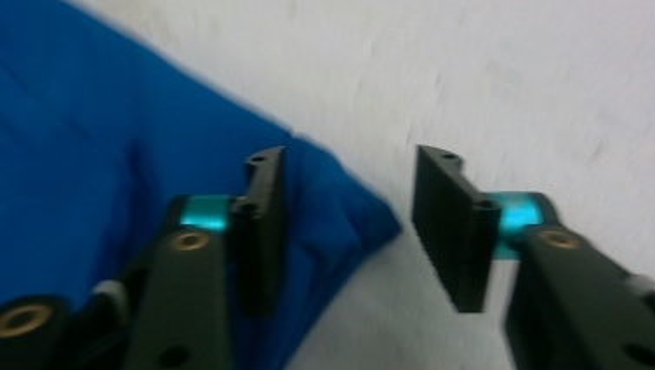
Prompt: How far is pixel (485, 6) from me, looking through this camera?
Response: about 150 mm

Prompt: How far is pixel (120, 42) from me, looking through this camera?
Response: about 155 mm

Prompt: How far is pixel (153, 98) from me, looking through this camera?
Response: about 141 mm

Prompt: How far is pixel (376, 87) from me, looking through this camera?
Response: about 138 mm

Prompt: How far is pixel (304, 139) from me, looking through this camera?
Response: about 125 mm

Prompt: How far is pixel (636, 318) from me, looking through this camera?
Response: about 53 mm

